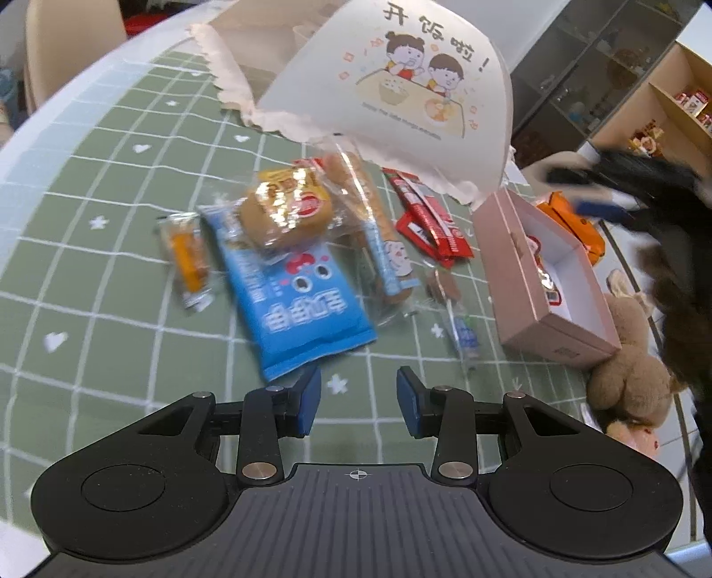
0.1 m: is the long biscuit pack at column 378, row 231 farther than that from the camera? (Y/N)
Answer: Y
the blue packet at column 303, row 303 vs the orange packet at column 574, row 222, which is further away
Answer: The orange packet
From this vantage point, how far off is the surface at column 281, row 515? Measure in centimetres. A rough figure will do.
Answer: 5 cm
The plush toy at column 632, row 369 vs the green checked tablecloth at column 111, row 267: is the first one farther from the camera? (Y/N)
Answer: Y
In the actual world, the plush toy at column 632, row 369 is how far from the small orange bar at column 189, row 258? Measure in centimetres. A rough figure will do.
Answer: 49 cm
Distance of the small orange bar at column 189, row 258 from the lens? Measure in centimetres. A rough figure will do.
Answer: 19 cm
